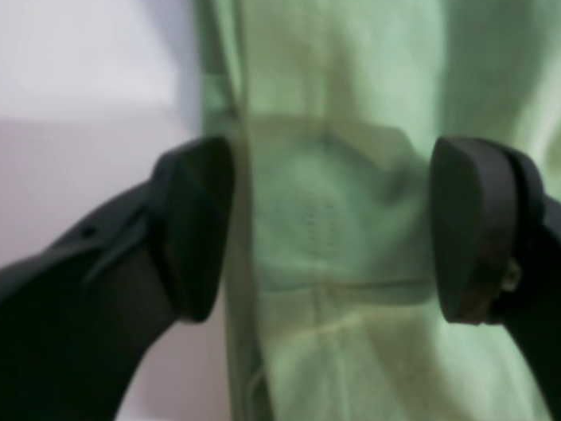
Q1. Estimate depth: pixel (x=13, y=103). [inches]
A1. 4.4 inches.

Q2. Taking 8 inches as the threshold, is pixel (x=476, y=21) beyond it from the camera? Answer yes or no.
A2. No.

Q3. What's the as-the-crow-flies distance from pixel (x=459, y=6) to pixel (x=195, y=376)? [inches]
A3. 5.0 inches.

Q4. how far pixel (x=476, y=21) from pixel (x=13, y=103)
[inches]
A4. 4.7 inches.

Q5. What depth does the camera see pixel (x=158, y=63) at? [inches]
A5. 4.4 inches.

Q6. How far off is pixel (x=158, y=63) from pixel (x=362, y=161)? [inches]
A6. 2.3 inches.

